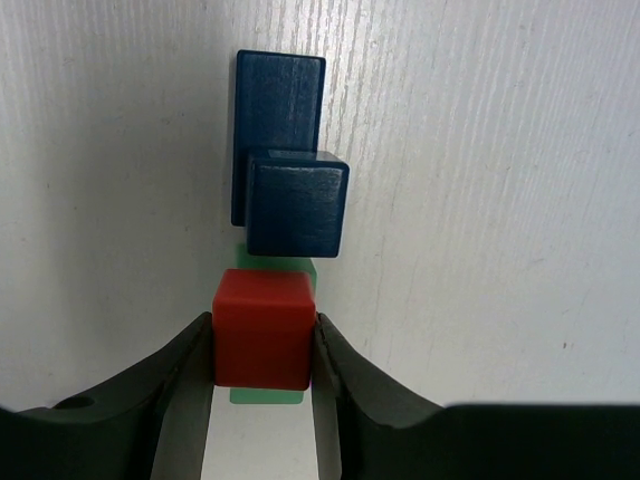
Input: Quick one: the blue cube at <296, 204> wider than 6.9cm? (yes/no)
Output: no
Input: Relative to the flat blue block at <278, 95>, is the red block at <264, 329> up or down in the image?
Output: down
